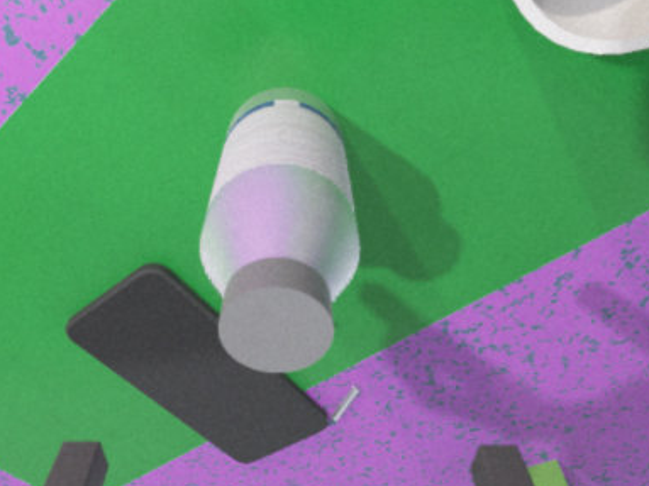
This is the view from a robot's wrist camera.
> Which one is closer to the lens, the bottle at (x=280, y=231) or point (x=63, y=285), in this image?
the bottle at (x=280, y=231)
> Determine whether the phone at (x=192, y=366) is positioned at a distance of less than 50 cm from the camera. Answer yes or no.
yes
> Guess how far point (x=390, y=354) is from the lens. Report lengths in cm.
31.0 cm
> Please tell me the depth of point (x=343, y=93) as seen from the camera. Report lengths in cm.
22.9 cm
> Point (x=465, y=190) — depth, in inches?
10.0 in
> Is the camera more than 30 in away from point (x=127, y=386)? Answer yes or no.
no
